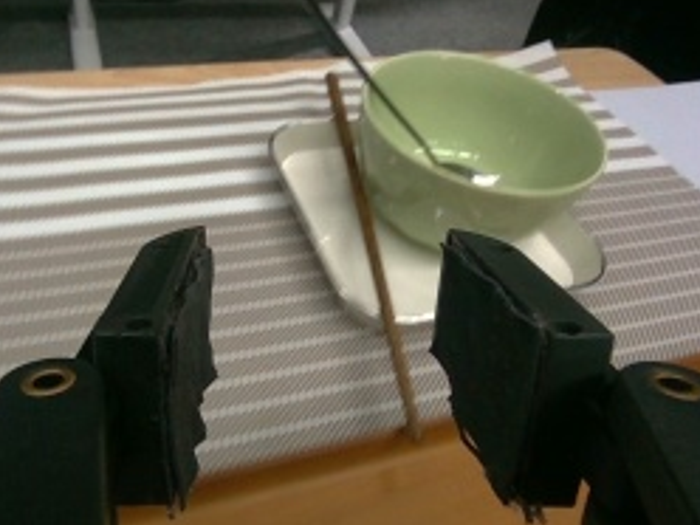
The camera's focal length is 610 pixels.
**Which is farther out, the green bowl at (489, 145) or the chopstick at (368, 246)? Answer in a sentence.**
Between the green bowl at (489, 145) and the chopstick at (368, 246), the one lying at greater depth is the green bowl.

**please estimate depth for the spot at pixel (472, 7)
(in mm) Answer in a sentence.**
Judging by eye, the spot at pixel (472, 7) is 2137mm from the camera.

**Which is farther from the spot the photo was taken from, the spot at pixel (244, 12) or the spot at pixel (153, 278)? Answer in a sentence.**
Comparing the spot at pixel (244, 12) with the spot at pixel (153, 278), the object at greater depth is the spot at pixel (244, 12).

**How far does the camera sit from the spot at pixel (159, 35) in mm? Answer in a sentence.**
Seen from the camera, the spot at pixel (159, 35) lies at a depth of 1619mm.

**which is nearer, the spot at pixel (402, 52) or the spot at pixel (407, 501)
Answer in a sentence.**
Of the two, the spot at pixel (402, 52) and the spot at pixel (407, 501), the one nearest the camera is the spot at pixel (407, 501).

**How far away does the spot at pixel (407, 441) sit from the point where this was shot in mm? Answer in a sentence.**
The spot at pixel (407, 441) appears at a camera distance of 245mm.

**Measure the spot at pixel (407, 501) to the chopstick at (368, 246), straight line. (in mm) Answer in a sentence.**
Between the spot at pixel (407, 501) and the chopstick at (368, 246), the distance is 115mm.

